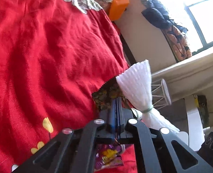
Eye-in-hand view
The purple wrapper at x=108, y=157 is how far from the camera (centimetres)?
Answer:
11.4
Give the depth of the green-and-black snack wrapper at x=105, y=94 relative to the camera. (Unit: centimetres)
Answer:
15.2
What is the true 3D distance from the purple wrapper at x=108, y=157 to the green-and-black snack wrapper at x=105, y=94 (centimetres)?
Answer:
9.3
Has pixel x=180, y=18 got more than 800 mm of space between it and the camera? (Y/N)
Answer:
Y
